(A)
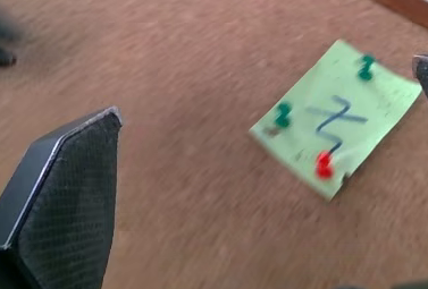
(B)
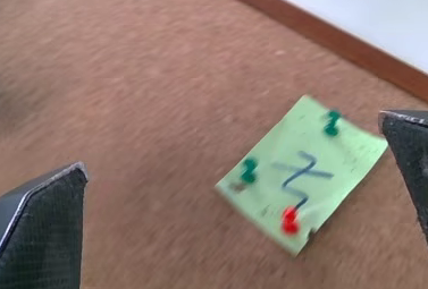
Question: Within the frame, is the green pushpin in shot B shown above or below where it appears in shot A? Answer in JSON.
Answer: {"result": "below"}

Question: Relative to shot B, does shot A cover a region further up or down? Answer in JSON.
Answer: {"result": "down"}

